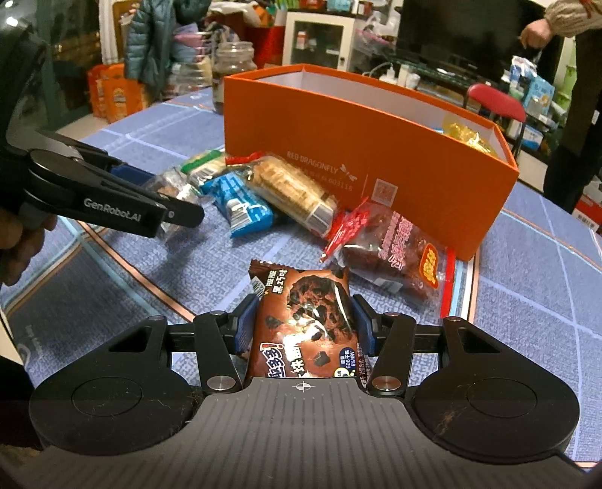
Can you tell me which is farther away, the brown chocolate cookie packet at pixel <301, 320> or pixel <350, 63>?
pixel <350, 63>

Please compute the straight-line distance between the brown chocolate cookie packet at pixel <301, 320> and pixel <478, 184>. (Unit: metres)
0.171 metres

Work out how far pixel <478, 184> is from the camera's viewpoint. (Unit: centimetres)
18.9 centimetres

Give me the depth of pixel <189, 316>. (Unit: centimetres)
17.0 centimetres

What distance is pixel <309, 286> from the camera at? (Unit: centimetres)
13.2 centimetres

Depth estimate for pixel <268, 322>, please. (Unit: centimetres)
12.1 centimetres

